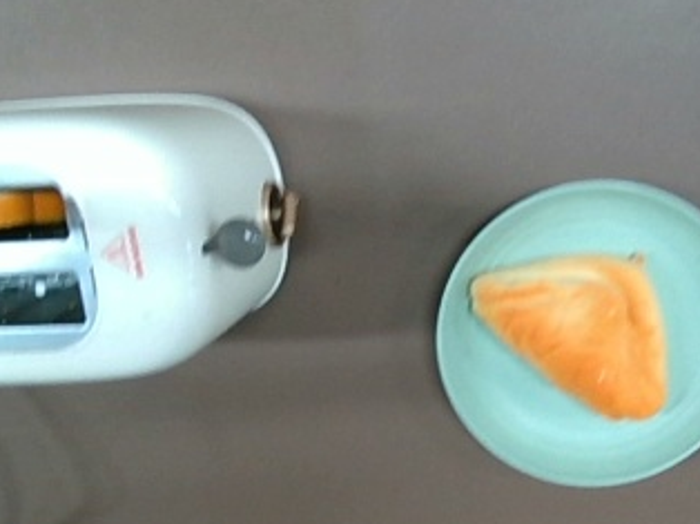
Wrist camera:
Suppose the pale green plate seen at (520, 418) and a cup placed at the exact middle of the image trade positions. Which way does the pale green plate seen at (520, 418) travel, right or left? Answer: Left.
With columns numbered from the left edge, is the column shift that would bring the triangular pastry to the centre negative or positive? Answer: Negative.
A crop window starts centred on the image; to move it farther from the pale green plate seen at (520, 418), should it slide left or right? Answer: Left.
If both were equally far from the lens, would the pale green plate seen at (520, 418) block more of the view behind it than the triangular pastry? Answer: Yes.
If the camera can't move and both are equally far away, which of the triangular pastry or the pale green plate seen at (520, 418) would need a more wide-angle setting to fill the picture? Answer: The pale green plate.
